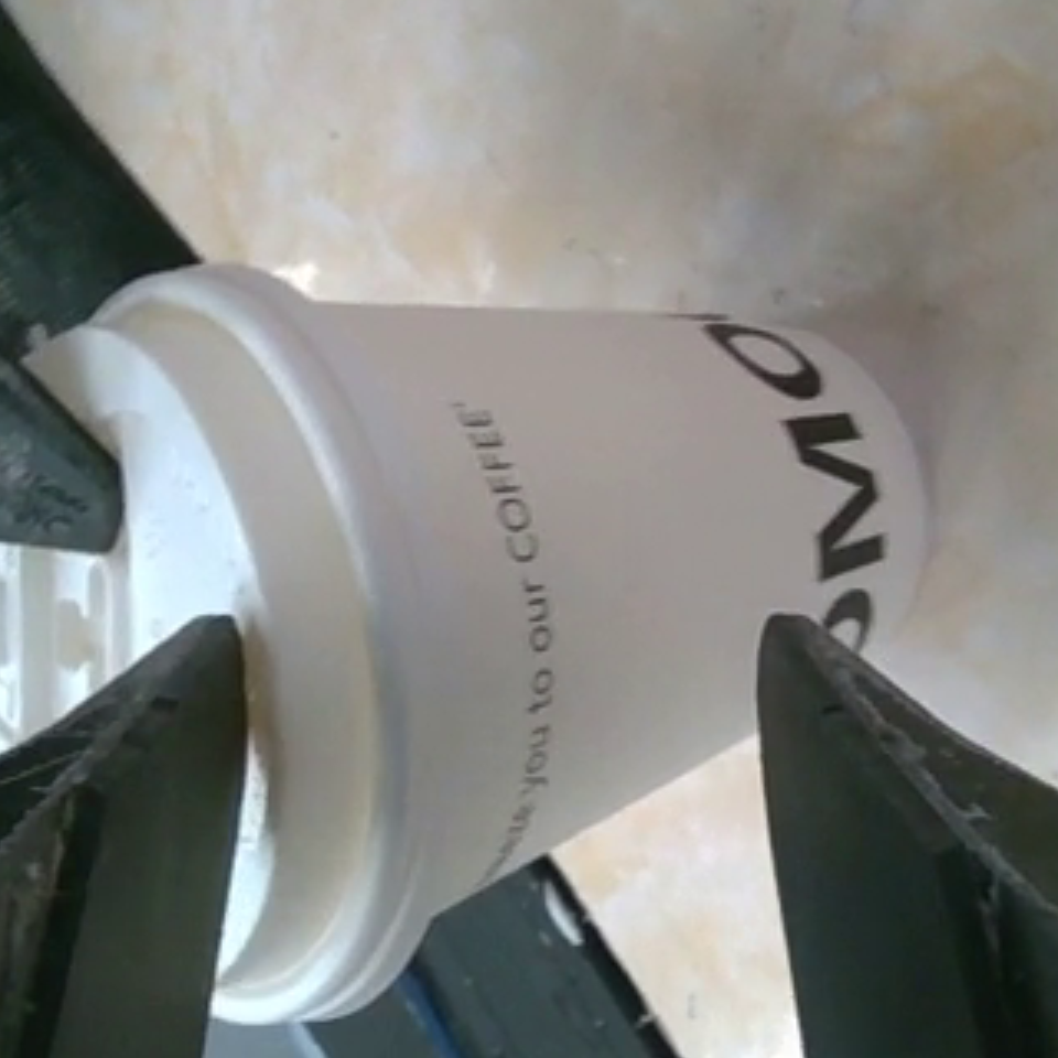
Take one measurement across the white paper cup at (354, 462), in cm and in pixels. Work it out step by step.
Actual size ≈ 7.8 cm
Edge pixels: (219, 269), (602, 816)
Size in the image = √((602 - 219)² + (816 - 269)²) = 668 px
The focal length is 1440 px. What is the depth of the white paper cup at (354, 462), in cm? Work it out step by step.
Depth = focal length × actual size / size in the image = 1440 × 7.8 / 668 = 16.8 cm
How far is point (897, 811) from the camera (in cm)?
9.5
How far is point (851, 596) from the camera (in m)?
0.204
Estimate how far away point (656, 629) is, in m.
0.169
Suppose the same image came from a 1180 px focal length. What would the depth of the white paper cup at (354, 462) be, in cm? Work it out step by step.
Depth = focal length × actual size / size in the image = 1180 × 7.8 / 668 = 13.8 cm
